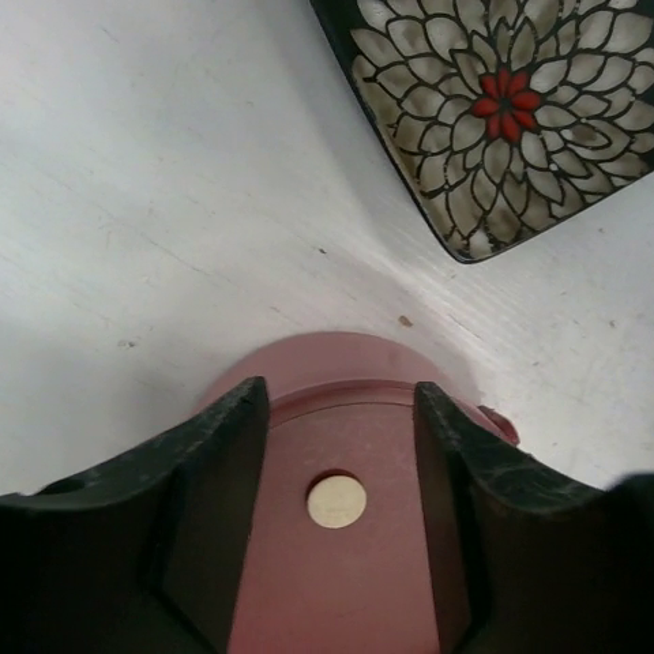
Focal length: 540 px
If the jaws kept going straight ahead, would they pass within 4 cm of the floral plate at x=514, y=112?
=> nope
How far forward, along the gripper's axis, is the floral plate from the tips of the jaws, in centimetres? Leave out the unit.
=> 12.6
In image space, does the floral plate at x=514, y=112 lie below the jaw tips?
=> nope
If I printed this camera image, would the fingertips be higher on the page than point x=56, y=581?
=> yep
